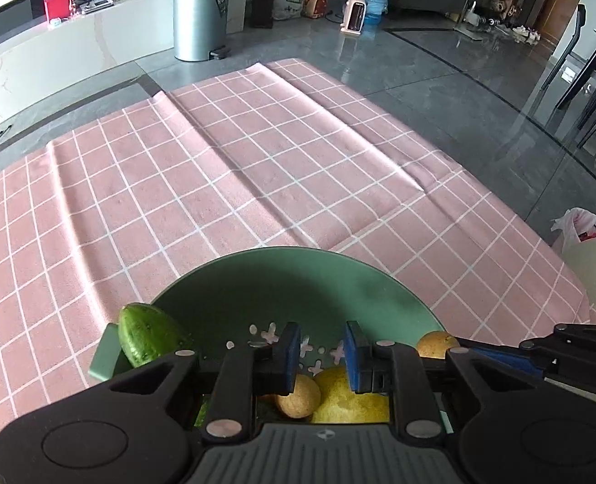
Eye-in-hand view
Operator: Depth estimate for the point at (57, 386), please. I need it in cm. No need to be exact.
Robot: About 20 centimetres from the camera.
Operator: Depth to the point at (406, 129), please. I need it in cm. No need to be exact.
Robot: Around 44 centimetres.
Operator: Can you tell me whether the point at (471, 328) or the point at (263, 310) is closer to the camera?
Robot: Closer: the point at (263, 310)
